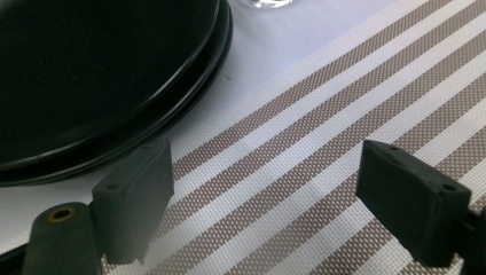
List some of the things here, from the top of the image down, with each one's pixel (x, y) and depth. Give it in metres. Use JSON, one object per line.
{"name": "black plate", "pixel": [163, 112], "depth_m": 0.127}
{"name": "striped woven placemat", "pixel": [267, 183], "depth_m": 0.140}

